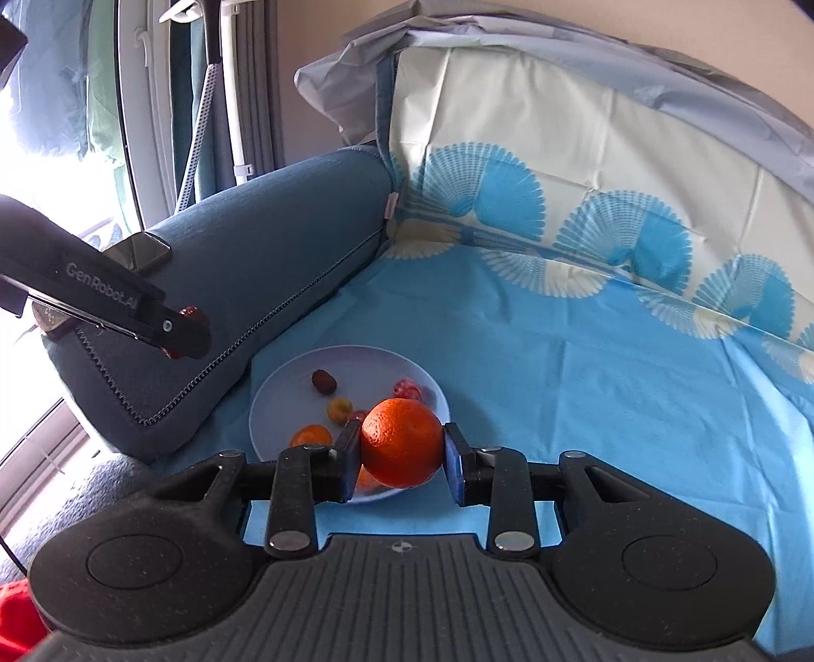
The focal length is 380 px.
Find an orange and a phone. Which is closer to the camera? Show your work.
Orange: pixel (402, 435), depth ≈ 12.2 cm
Phone: pixel (142, 251), depth ≈ 32.4 cm
Depths: 12.2 < 32.4
Closer to the camera: orange
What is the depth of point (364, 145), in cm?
73.1
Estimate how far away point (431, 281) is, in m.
0.62
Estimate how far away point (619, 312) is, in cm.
56.5
